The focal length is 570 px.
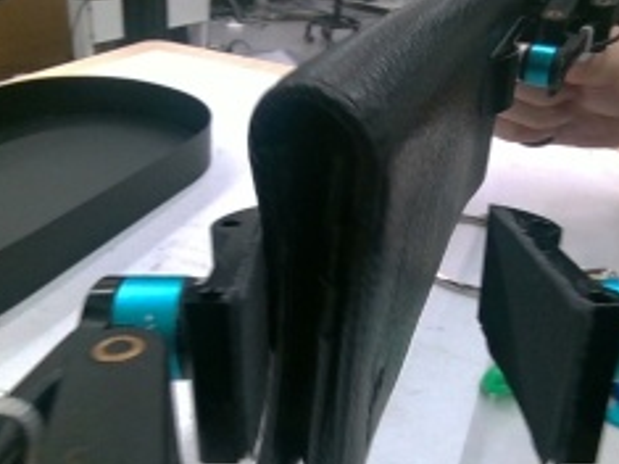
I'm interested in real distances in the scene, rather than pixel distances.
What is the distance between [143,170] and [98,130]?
132 millimetres

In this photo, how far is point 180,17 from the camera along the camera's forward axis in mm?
2164

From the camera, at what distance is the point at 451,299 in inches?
11.22

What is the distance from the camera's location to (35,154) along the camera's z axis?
38.2cm

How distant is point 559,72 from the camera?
21.1 cm

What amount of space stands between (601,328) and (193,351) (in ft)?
0.183

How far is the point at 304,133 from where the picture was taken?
7.8 centimetres

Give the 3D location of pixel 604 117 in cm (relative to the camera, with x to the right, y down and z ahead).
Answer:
(17.0, -6.6, 32.5)

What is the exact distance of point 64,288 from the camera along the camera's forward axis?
0.265 meters

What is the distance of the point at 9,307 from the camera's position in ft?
0.815

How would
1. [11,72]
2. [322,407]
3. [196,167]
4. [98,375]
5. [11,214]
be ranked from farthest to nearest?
[11,72] → [196,167] → [11,214] → [322,407] → [98,375]

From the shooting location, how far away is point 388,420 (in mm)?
214

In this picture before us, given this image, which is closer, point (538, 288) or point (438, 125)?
point (538, 288)

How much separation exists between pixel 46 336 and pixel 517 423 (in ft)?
0.632

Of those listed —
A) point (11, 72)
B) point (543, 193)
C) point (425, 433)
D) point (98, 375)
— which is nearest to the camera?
point (98, 375)

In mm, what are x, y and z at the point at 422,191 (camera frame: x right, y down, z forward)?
(21, -7, 104)

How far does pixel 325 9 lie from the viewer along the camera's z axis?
379.5 cm

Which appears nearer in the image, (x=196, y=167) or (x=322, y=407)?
(x=322, y=407)

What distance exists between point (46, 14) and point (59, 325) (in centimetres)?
244.5

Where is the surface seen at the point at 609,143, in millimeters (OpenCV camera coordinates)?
(183, -54, 343)

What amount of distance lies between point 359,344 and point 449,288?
21.5 centimetres

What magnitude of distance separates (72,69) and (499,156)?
400 millimetres

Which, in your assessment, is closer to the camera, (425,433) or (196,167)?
(425,433)
